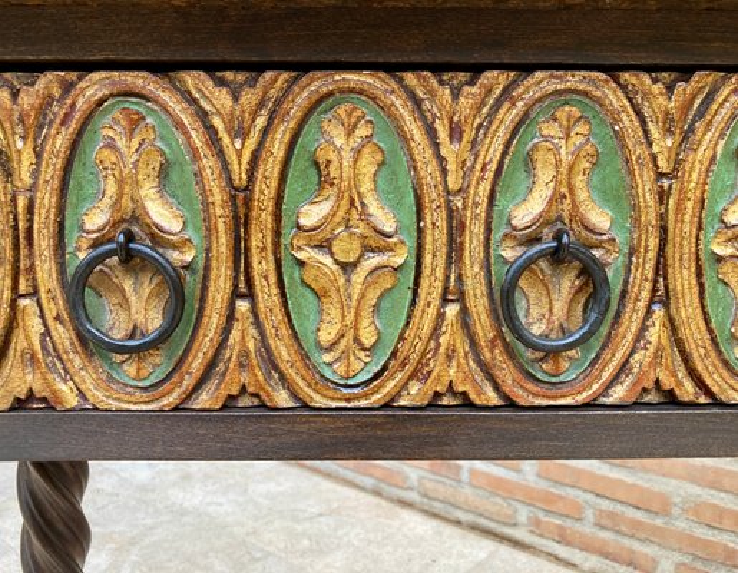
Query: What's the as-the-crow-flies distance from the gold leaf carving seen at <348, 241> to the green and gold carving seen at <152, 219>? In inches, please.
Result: 3.1 inches
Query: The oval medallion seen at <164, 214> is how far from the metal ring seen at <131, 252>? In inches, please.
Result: 0.8 inches
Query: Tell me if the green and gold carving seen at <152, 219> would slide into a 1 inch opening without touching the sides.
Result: Nope
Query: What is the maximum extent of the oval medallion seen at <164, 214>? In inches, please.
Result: 5.2 inches
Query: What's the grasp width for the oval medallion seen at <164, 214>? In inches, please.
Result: 3.0 inches
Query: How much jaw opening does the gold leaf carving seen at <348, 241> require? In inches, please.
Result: 1.8 inches
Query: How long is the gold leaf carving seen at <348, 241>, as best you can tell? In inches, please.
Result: 4.3 inches
